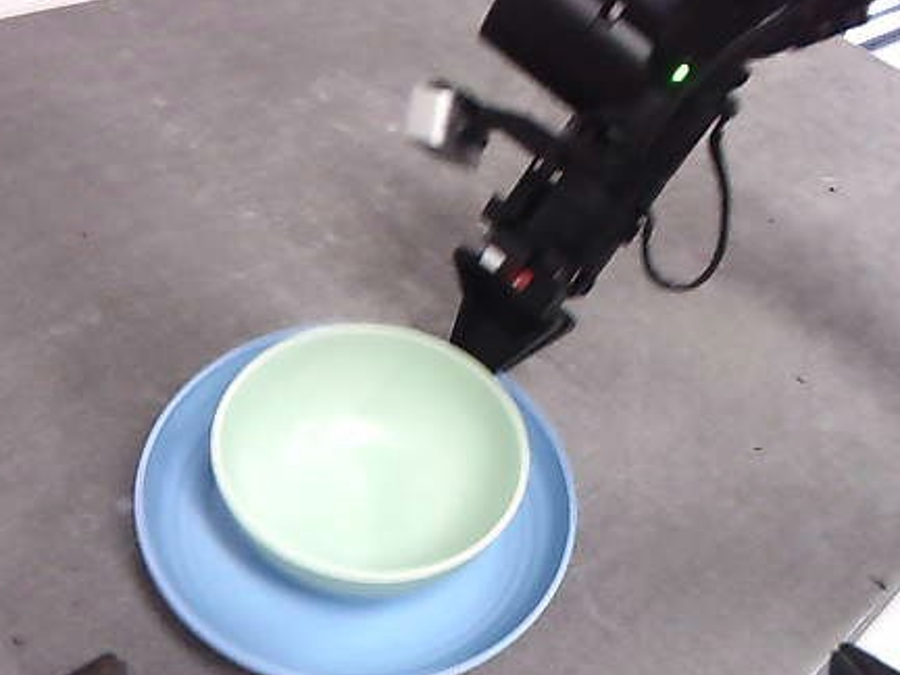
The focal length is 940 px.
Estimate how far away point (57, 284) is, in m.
0.575
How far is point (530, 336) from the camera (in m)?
0.504
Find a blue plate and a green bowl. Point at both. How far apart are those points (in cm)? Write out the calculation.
Blue plate: pixel (303, 636), depth: about 42.7 cm
Green bowl: pixel (371, 457), depth: about 48.9 cm
Difference across the image: about 8.4 cm
Depth difference = 48.9 - 42.7 = 6.2 cm
Total distance = sqrt(difference across the image^2 + depth difference^2) = sqrt(8.4^2 + 6.2^2) = 10.4 cm
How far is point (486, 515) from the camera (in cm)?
45.3
